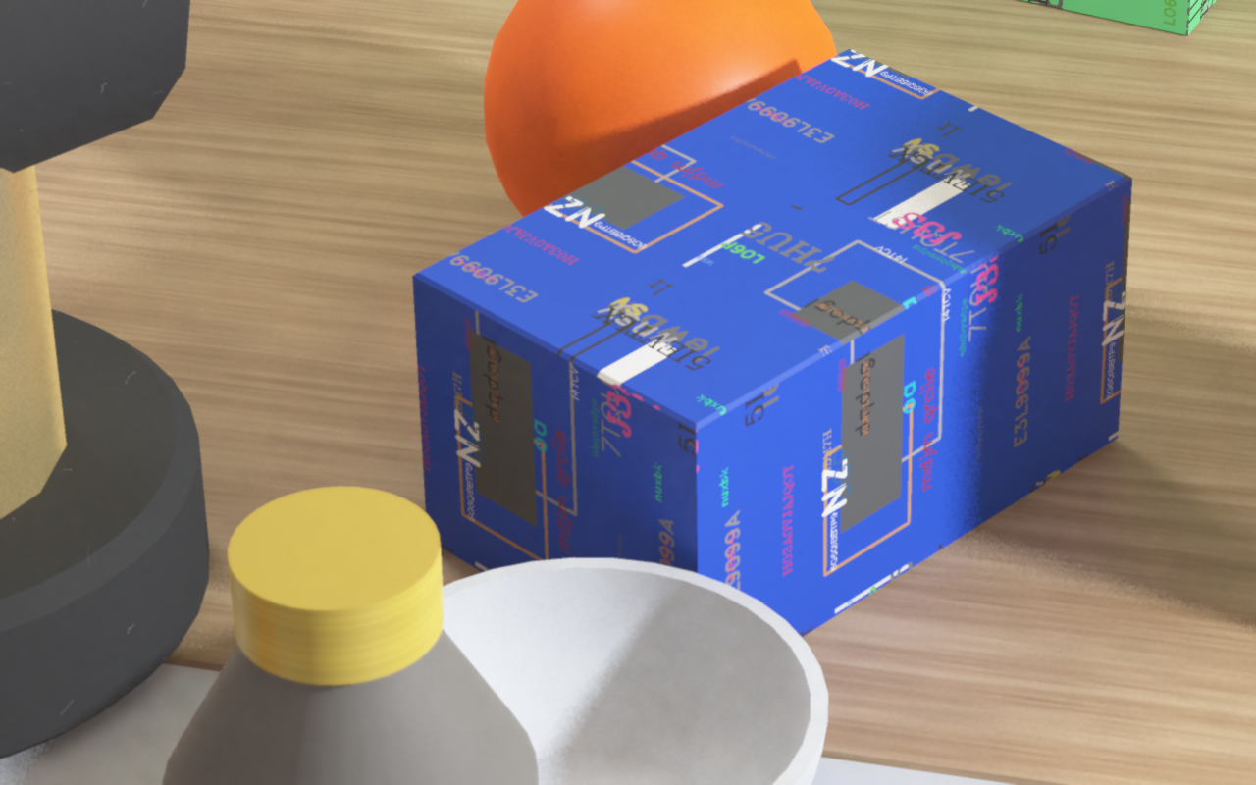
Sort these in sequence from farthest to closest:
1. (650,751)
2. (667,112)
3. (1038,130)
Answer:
(1038,130) > (667,112) > (650,751)

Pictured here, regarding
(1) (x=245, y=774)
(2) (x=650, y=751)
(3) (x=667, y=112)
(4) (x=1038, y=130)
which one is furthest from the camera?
(4) (x=1038, y=130)

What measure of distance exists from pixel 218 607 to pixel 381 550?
0.220m

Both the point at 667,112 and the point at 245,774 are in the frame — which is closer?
the point at 245,774

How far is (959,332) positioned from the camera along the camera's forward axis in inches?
31.04

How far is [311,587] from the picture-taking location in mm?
581

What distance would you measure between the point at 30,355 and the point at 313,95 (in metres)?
0.219

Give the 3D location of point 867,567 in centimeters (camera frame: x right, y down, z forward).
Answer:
(4.6, 3.3, 79.7)

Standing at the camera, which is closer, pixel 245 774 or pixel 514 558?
pixel 245 774

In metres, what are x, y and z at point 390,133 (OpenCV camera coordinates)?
(-0.054, -0.059, 0.954)

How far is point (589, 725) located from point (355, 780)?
0.175m

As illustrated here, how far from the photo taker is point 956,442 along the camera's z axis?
0.802m

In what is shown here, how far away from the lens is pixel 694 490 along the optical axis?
74.9 cm

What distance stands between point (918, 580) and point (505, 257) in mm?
102

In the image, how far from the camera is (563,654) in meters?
0.761

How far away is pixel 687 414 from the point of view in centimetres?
74.4

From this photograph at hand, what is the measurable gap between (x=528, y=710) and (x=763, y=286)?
0.091m

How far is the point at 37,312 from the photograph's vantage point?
764 millimetres

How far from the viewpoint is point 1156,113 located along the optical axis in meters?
0.955

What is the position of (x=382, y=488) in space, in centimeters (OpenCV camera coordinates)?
(-4.9, 1.9, 83.6)

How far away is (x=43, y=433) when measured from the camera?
2.541 ft

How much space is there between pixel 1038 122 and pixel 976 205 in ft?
0.510

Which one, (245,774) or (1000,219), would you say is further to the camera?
(1000,219)
